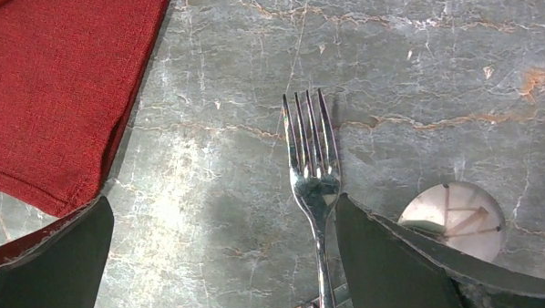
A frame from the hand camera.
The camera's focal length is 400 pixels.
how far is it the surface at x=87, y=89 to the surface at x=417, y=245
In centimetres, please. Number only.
18.3
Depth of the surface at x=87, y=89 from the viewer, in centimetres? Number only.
20.7
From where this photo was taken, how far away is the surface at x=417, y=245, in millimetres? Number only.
100
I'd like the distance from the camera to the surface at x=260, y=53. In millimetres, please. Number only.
199
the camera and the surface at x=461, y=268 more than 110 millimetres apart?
Nope.
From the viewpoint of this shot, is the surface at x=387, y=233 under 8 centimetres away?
Nope.
